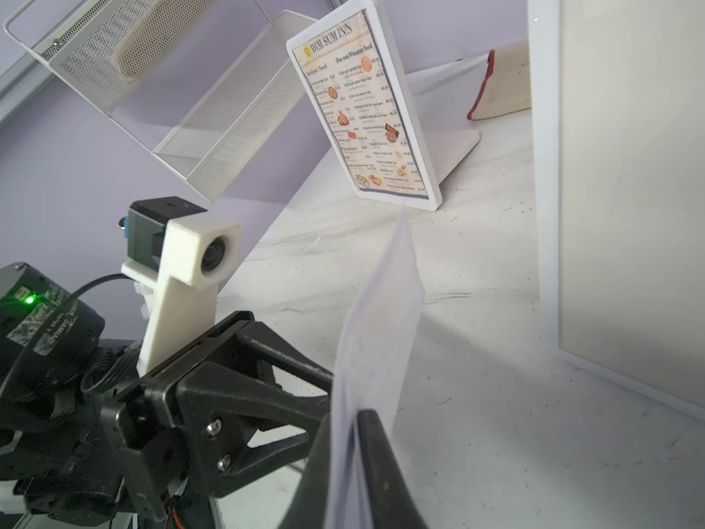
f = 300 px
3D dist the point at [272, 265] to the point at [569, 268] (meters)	0.447
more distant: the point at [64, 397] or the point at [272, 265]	point at [272, 265]
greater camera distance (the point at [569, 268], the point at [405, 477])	point at [405, 477]
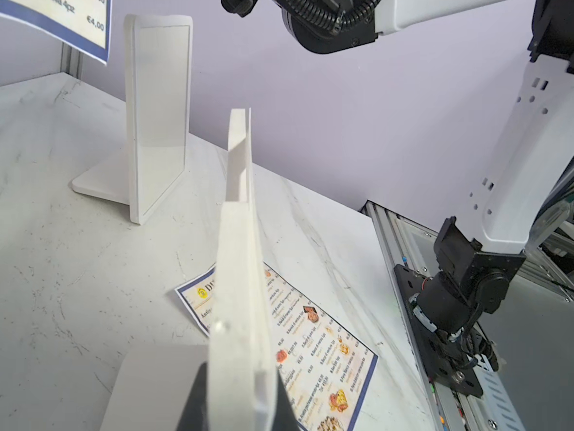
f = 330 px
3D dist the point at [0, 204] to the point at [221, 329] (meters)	0.388
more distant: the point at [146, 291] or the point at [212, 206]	point at [212, 206]
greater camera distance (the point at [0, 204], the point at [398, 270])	point at [398, 270]
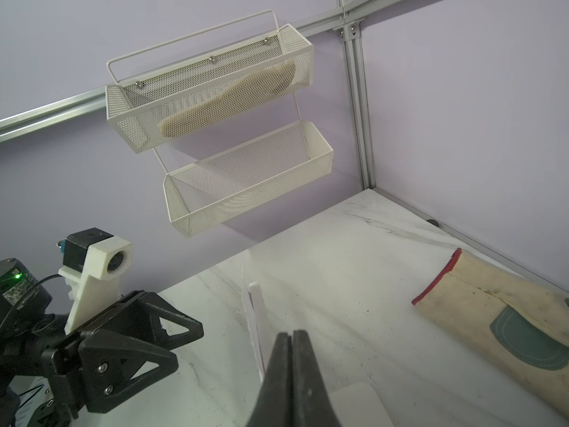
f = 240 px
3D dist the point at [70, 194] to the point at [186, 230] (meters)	0.265
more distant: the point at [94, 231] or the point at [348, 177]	point at [348, 177]
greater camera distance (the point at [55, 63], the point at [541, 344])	point at [55, 63]
